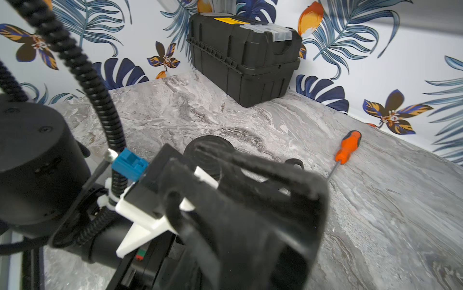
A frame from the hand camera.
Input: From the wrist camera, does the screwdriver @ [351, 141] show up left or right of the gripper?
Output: right
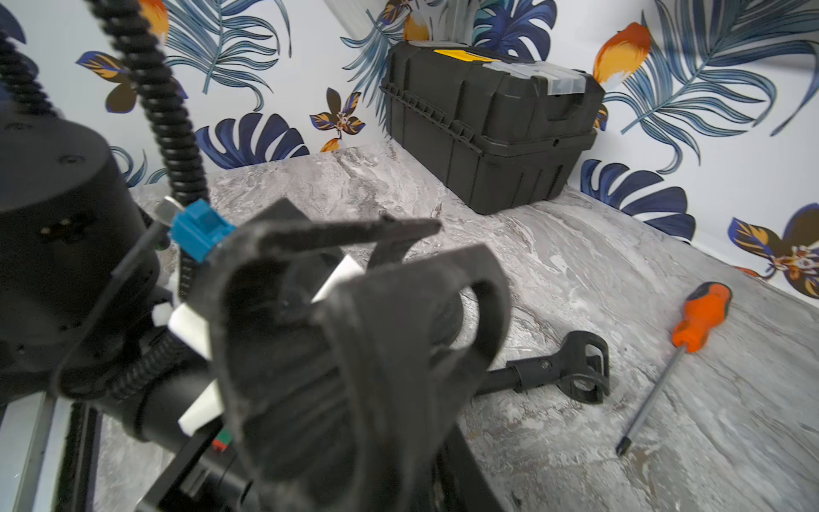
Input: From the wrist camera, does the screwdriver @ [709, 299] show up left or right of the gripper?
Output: right
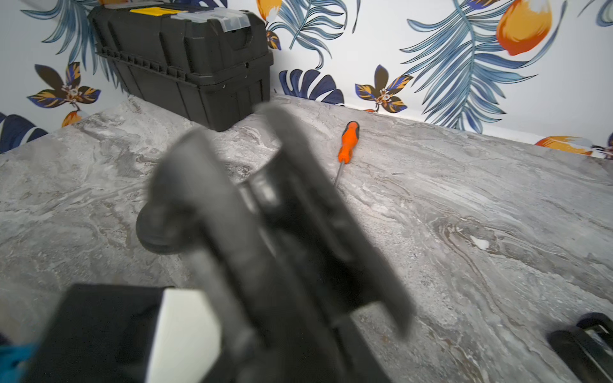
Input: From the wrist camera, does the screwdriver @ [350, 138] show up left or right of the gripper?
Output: right
